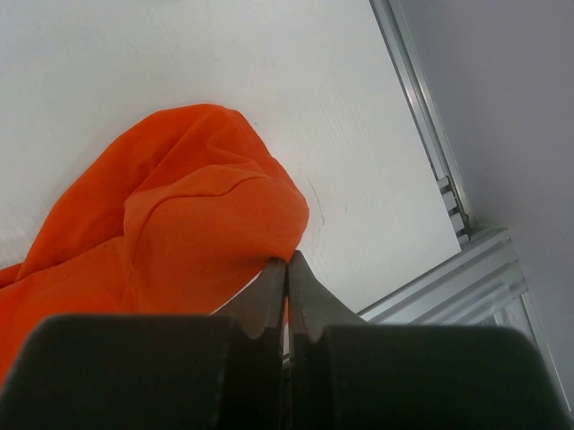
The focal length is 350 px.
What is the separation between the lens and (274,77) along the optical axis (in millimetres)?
342

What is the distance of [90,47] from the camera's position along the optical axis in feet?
0.990

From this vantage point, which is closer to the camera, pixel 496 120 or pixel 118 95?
pixel 118 95

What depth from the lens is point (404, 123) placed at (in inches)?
15.01

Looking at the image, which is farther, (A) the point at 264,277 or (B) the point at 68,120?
(B) the point at 68,120

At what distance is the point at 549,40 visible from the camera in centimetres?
28.6

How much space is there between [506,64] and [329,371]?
39.3cm

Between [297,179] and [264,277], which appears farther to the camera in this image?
[297,179]

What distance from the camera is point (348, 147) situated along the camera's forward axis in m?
0.368

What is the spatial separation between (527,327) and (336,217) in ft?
0.994

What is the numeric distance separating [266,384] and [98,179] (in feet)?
0.950

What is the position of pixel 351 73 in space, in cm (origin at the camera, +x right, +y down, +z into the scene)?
(6.5, -15.2, 36.1)

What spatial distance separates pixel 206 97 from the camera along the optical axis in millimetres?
329

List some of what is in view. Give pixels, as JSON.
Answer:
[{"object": "orange cloth", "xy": [180, 233]}]

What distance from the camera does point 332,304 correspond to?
8.7cm

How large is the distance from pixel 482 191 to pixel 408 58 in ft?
0.613

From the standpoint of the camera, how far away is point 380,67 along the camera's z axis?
1.208 ft

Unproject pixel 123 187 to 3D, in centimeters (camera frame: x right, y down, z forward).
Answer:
(-14.2, -2.8, 29.9)
